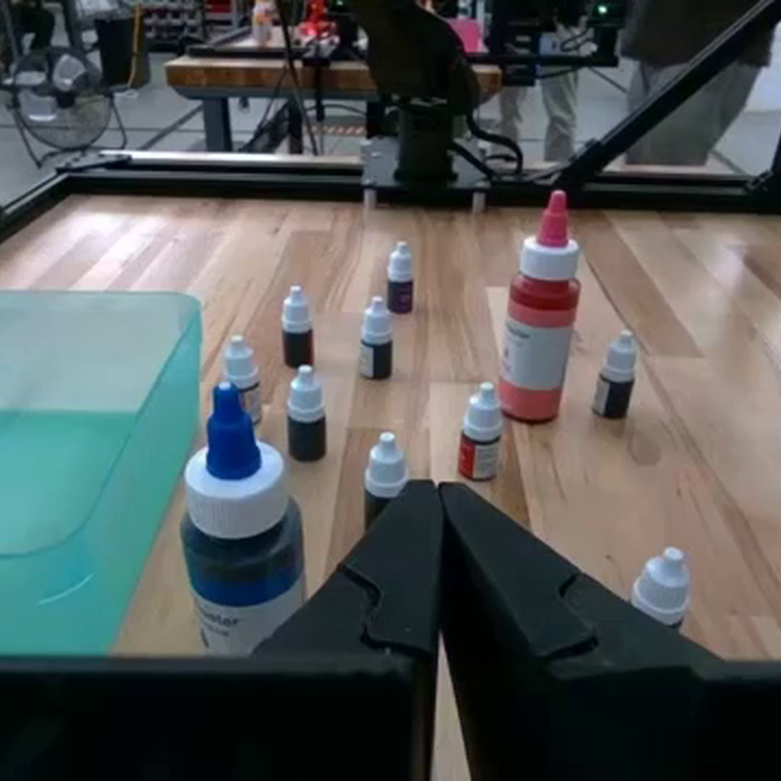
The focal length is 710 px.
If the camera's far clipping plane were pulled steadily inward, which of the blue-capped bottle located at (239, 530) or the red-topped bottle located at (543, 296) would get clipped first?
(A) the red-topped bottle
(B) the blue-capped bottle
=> (A)
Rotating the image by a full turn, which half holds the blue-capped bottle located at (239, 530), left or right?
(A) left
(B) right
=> (A)
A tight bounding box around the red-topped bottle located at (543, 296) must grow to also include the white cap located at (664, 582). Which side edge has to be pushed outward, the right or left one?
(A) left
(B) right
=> (B)
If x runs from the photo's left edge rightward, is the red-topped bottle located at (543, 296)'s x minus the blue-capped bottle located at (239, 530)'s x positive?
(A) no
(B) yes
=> (B)
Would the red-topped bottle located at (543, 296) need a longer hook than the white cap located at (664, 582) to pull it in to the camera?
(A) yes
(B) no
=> (A)
